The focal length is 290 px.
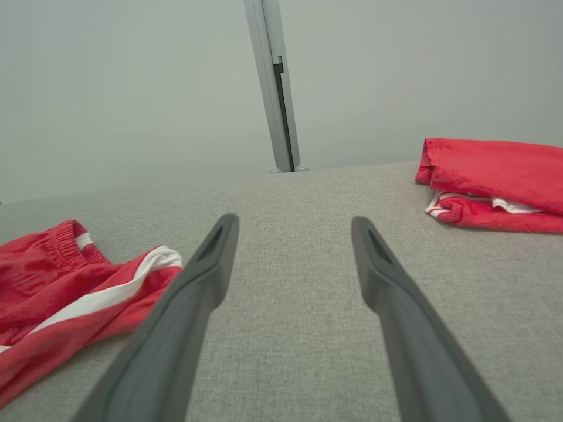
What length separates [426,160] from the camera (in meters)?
0.360

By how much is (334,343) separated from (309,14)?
598mm

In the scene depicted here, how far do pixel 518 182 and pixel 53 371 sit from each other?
417 millimetres

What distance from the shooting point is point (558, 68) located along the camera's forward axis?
51.4 cm

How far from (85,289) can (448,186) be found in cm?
32.7

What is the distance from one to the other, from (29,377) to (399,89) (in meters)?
0.691

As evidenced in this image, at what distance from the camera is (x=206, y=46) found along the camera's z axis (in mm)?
611

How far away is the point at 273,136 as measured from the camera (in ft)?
2.307

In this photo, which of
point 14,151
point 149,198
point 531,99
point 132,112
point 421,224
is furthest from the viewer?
point 14,151

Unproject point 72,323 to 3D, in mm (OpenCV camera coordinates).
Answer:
(-136, 73, 190)

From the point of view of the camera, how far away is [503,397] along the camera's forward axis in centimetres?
14.4

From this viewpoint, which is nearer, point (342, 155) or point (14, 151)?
point (342, 155)

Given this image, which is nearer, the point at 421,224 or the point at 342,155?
the point at 421,224

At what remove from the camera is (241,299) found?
8.93 inches

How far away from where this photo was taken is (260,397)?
6.59 inches

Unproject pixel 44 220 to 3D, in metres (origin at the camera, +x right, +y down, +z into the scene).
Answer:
(-0.343, 0.014, 0.425)

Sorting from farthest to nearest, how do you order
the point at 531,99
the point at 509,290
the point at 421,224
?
the point at 531,99
the point at 421,224
the point at 509,290

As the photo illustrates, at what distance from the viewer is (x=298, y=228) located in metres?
0.293

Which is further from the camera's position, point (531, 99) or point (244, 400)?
point (531, 99)

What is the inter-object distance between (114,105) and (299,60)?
47.2 centimetres

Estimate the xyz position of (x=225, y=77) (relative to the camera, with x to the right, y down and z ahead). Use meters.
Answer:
(-0.125, -0.299, 0.641)

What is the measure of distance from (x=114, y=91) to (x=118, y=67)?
6.2 centimetres

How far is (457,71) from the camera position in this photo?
0.554m
